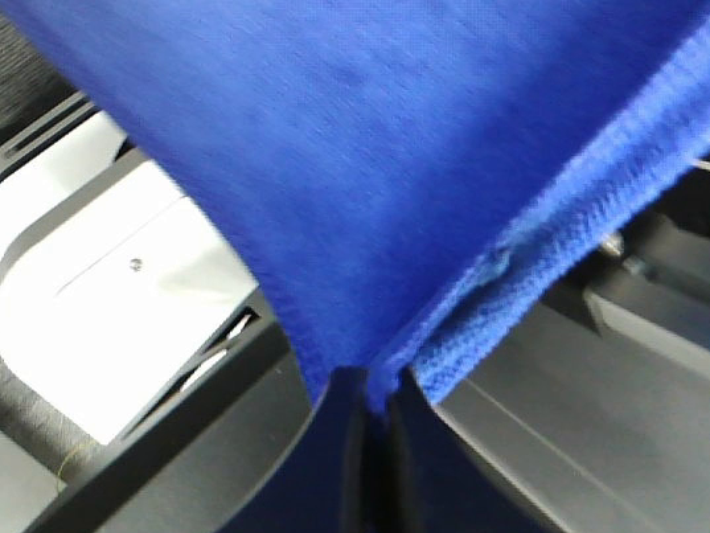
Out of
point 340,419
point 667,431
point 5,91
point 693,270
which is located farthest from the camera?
point 5,91

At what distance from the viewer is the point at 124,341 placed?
463mm

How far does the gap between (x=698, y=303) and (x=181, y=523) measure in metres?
0.222

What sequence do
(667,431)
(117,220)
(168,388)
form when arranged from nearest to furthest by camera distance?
(667,431)
(168,388)
(117,220)

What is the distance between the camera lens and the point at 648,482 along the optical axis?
0.276 m

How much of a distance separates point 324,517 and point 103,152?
581mm

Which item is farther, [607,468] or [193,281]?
[193,281]

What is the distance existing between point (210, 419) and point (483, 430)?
137 mm

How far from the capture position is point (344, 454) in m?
0.087

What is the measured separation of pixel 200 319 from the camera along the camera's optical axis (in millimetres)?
478

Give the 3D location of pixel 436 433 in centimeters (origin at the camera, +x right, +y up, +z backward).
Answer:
(1.2, -2.4, -9.3)

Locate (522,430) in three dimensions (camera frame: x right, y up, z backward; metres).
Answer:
(0.083, -0.081, -0.324)

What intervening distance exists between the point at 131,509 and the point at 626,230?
0.223m

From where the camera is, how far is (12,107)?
883mm

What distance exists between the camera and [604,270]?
0.234 metres

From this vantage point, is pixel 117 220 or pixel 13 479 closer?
pixel 117 220

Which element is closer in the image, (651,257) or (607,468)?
(651,257)

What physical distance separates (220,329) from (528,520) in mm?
359

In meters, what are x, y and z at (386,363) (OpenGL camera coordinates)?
(0.006, -0.017, -0.117)

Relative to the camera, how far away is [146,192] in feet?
1.425

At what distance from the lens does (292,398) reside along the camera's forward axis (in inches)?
12.37

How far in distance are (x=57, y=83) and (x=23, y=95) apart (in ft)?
0.151

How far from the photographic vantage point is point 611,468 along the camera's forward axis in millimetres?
288
